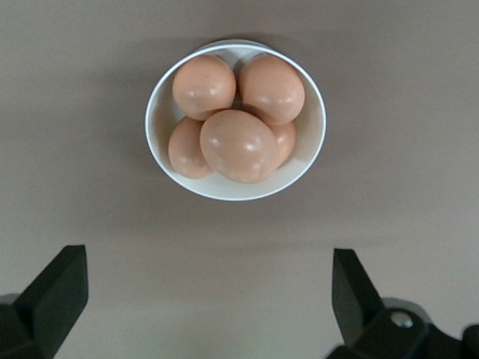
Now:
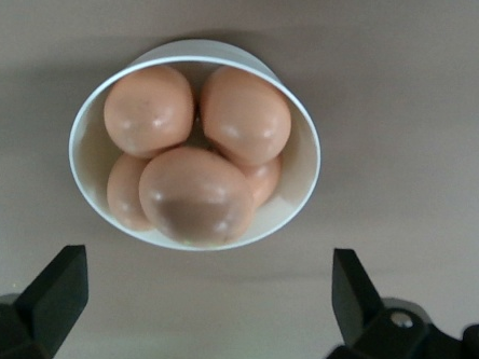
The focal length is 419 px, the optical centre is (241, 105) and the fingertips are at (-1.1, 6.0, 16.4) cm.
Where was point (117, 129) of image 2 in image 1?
[183, 98]
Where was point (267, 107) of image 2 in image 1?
[288, 82]
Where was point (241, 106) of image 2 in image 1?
[270, 81]
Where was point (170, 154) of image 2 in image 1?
[221, 113]
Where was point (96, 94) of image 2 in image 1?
[171, 72]
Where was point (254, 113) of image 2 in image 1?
[279, 86]
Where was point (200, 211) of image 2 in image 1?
[243, 152]
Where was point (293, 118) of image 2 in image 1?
[306, 93]
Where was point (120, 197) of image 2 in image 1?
[179, 153]
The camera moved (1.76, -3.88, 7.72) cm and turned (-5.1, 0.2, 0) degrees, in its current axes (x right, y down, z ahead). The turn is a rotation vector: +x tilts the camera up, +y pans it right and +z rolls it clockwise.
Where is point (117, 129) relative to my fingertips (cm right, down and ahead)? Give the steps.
Same point in image 1: (183, 98)
Lens distortion: small
With the camera's turn undone = (183, 98) rotated by (5.1, -0.2, 0) degrees = (181, 61)
Shift in y = 61 - 129 = -68 px
Pixels from centre = 61 - 105 = -44 px
Depth = (focal length * move down - pixels from centre * move ahead) / shift = (419 * (-3.88) - (-44) * 7.72) / (-68) = (-1625.72 - (-339.68)) / (-68) = -1286.04 / (-68) = 18.9 cm
Right of the camera = (x - centre x) * depth / focal length = (117 - 241) * 18.9 / 419 = -5.6 cm
Down from the camera = (y - centre y) * depth / focal length = (129 - 105) * 18.9 / 419 = 1.1 cm
From the fingertips = (right, down, depth) - fingertips = (-5.6, 1.1, 18.9) - (-1.1, 6.0, 16.4) = (-4.5, -4.9, 2.5) cm
Between the fingers? no
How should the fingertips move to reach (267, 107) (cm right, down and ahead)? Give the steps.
Same point in image 1: (288, 82)
Lens distortion: small
With the camera's turn undone = (288, 82) rotated by (5.1, -0.2, 0) degrees = (287, 44)
Shift in y = 44 - 107 = -63 px
Pixels from centre = 44 - 105 = -61 px
Depth = (focal length * move down - pixels from centre * move ahead) / shift = (419 * (-3.88) - (-61) * 7.72) / (-63) = (-1625.72 - (-470.92)) / (-63) = -1154.8 / (-63) = 18.3 cm
Right of the camera = (x - centre x) * depth / focal length = (267 - 241) * 18.3 / 419 = 1.1 cm
Down from the camera = (y - centre y) * depth / focal length = (107 - 105) * 18.3 / 419 = 0.1 cm
From the fingertips = (right, down, depth) - fingertips = (1.1, 0.1, 18.3) - (-1.1, 6.0, 16.4) = (2.2, -5.9, 1.9) cm
Between the fingers? no
